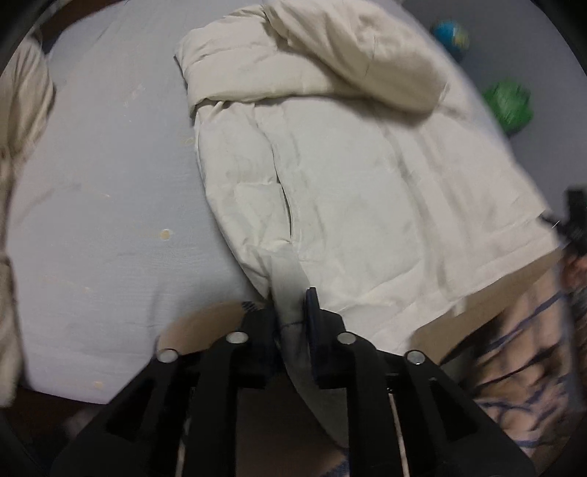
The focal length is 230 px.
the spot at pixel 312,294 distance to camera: 11.1 centimetres.
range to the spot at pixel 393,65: 19.5 centimetres.
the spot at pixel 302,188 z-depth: 19.9 centimetres.
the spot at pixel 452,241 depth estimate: 21.5 centimetres.
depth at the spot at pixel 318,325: 8.9 centimetres.
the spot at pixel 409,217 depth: 21.4 centimetres.
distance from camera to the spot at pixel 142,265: 19.1 centimetres.
